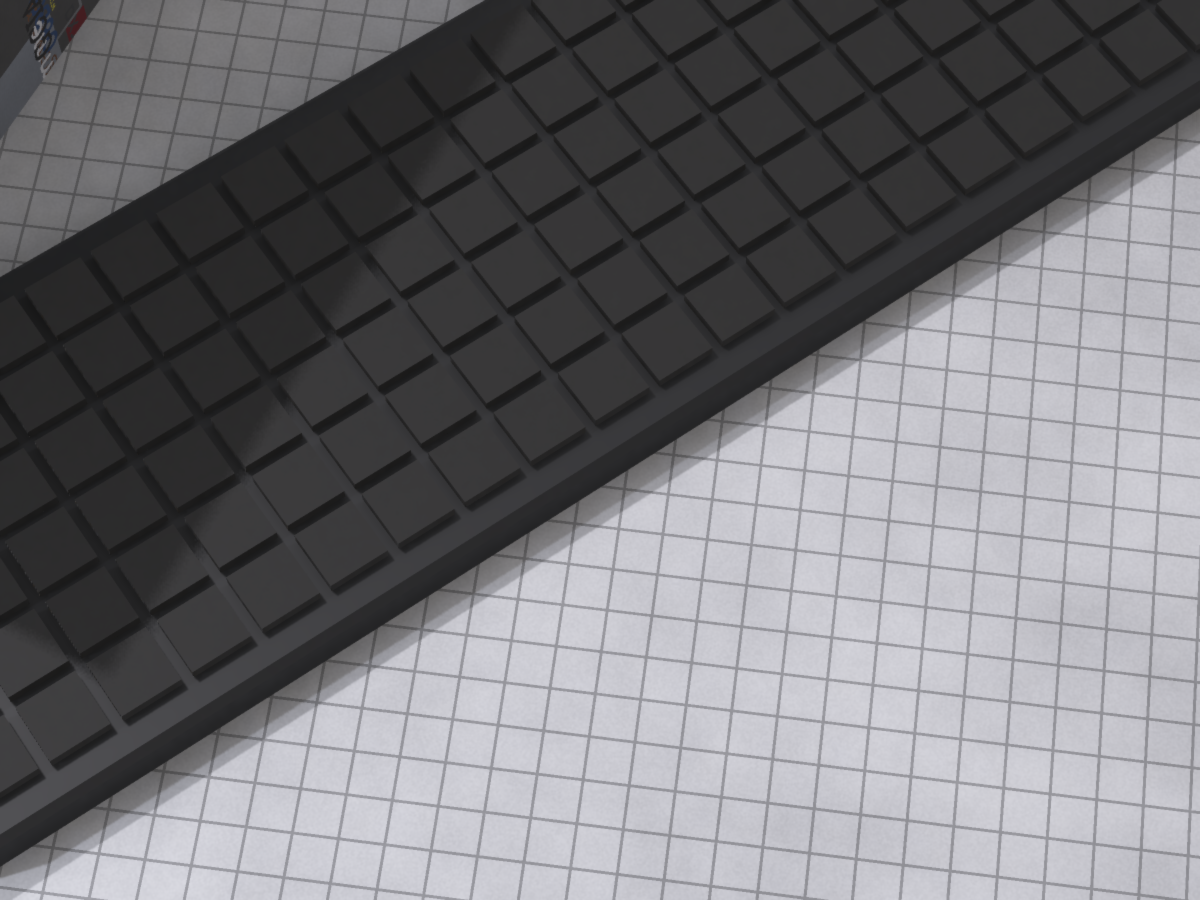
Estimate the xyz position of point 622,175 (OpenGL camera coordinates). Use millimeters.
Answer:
(6, 69, -715)

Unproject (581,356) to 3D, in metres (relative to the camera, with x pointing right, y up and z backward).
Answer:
(-0.005, 0.023, -0.696)

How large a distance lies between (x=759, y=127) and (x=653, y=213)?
1.47 inches

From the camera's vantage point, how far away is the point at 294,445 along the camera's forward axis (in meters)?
0.69

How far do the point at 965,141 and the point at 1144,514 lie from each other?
0.11 meters

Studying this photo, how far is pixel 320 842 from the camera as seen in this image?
0.66 metres

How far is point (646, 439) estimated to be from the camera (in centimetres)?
68.8

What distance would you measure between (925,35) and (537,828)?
23.2 centimetres

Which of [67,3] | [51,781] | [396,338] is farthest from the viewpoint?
[67,3]

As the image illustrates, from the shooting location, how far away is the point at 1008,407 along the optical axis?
2.314 ft

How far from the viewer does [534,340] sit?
69.4cm

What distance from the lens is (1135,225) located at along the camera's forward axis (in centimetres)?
72.9

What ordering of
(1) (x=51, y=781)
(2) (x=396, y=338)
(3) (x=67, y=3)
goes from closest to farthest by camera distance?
(1) (x=51, y=781)
(2) (x=396, y=338)
(3) (x=67, y=3)

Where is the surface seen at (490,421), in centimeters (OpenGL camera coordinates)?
(-2.7, 0.7, -68.8)

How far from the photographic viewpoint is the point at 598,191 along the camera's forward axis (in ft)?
2.34

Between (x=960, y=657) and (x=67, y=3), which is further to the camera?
(x=67, y=3)

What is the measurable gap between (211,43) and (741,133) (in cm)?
14.6

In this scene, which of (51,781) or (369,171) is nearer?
(51,781)

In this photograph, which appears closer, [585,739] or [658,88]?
[585,739]

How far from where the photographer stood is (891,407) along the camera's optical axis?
705 millimetres

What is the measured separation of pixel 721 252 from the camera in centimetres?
70.5

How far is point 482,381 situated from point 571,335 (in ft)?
0.08

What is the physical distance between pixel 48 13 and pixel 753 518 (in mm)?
226
